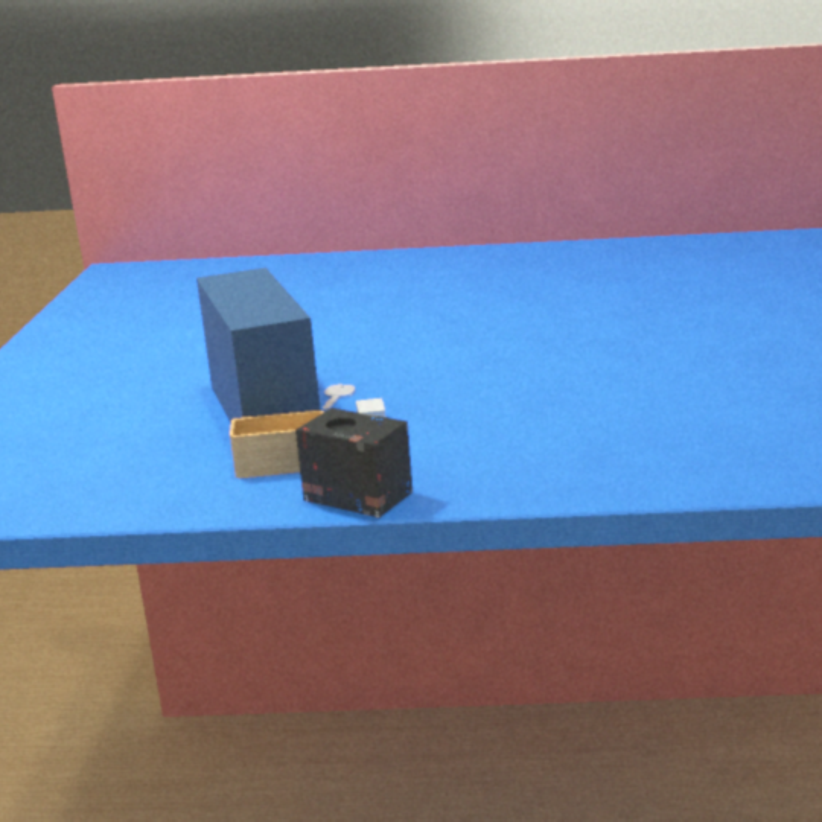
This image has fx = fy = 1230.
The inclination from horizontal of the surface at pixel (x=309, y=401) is 90°.
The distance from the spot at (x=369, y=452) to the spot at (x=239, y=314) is 222 millimeters.
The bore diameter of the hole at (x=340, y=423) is 25 millimeters.
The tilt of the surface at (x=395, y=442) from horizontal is 89°.
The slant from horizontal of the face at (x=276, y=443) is 90°.
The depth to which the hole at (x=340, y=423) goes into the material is 6 millimeters.
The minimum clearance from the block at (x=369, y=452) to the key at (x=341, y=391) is 149 millimeters.
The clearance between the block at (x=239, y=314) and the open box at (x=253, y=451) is 8 millimeters.
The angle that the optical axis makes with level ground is 22°.
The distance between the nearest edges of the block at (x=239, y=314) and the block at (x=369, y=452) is 80 millimeters.
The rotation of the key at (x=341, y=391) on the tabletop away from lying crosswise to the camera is 75°.
